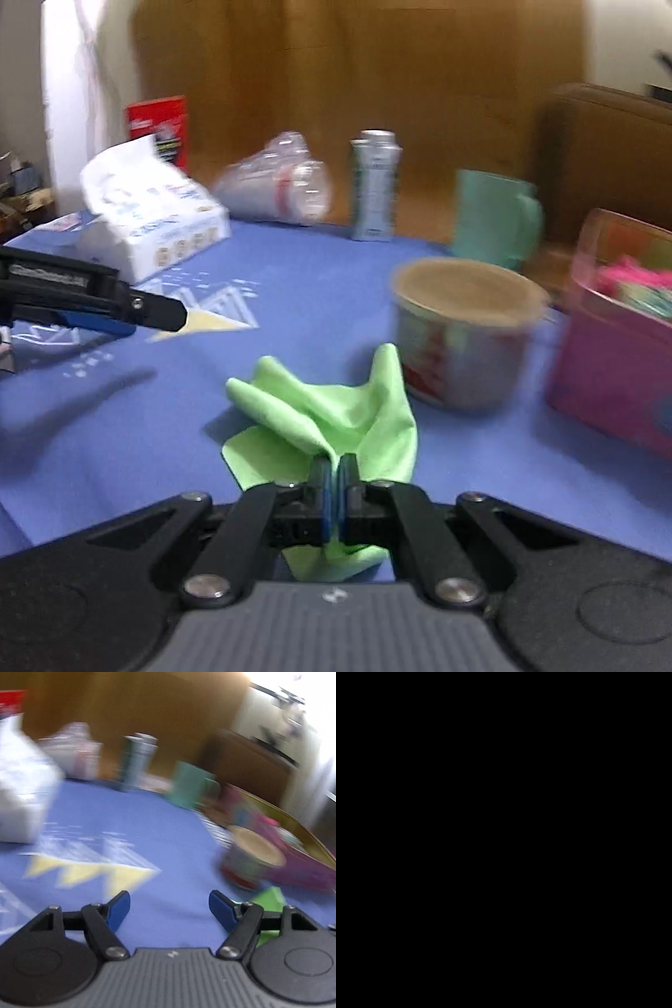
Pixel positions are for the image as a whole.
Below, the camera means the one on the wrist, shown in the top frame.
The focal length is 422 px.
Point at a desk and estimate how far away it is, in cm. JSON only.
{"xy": [145, 455], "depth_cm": 17.9}
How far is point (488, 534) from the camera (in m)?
0.068
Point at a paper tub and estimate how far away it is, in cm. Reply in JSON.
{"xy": [463, 336], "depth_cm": 18.7}
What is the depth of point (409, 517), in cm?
7.7
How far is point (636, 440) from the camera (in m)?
0.179
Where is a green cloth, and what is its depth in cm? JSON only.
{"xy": [328, 415], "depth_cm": 16.1}
